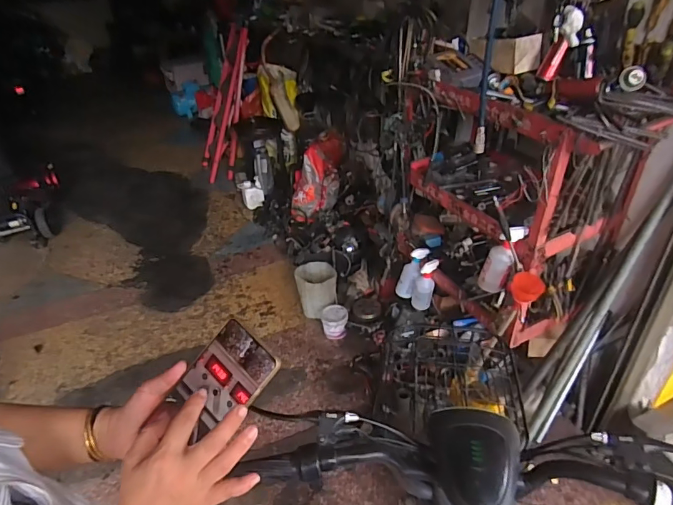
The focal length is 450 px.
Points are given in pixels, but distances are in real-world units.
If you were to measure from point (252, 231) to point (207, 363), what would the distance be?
7.165 feet

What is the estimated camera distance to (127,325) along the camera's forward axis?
1.999m

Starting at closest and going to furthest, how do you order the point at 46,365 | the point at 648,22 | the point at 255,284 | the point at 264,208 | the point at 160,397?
the point at 160,397
the point at 648,22
the point at 46,365
the point at 255,284
the point at 264,208

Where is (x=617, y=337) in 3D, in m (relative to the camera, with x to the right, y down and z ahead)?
(0.828, 0.250, 1.354)

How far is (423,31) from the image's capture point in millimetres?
1539

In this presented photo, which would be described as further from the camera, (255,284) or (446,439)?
(255,284)

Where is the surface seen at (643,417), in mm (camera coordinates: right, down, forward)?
(903, 487, 1354)

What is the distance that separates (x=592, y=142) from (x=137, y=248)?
7.467 feet

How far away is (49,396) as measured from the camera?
1.684 meters

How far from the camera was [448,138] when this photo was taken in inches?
69.93

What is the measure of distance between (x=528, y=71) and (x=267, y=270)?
58.20 inches

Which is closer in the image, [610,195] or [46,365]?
[610,195]

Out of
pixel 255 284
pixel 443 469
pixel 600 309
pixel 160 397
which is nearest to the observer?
pixel 160 397

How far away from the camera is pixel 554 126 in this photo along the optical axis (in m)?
1.040

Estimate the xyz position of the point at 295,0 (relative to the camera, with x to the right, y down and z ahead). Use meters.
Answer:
(-0.231, -1.417, 2.528)

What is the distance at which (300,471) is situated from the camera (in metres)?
0.551

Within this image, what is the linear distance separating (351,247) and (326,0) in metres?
1.341

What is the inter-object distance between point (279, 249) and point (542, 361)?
1.453 meters

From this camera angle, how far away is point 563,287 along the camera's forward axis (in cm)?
130.5

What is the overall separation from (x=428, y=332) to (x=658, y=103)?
1034 mm

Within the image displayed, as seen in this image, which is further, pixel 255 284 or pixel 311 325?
pixel 255 284

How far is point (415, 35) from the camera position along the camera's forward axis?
1552 mm

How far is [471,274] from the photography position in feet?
5.128
